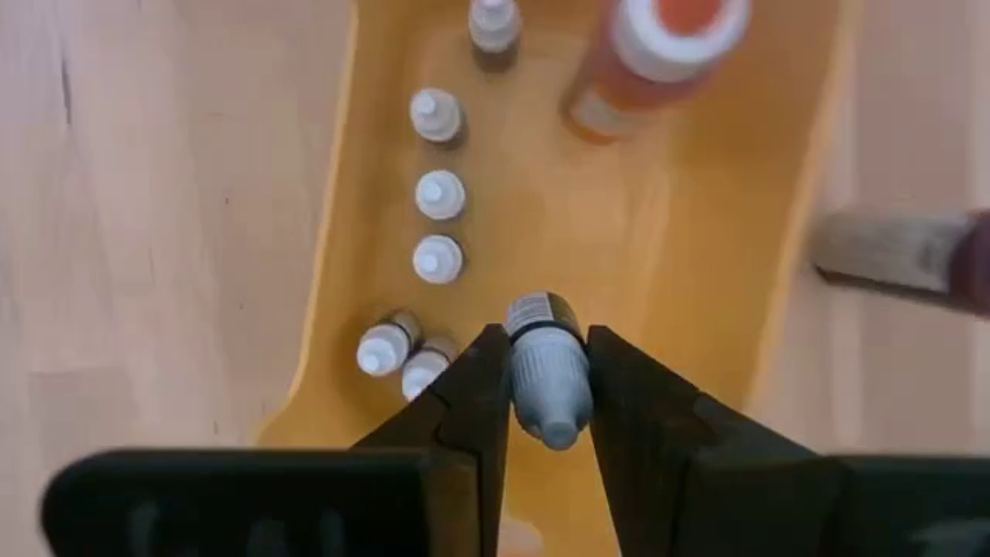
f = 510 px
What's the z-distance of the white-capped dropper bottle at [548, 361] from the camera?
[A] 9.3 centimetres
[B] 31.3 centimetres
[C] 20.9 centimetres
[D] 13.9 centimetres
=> A
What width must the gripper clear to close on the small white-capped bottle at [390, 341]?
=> 1.8 centimetres
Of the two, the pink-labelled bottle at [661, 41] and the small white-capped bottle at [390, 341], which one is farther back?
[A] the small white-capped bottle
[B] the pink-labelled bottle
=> A
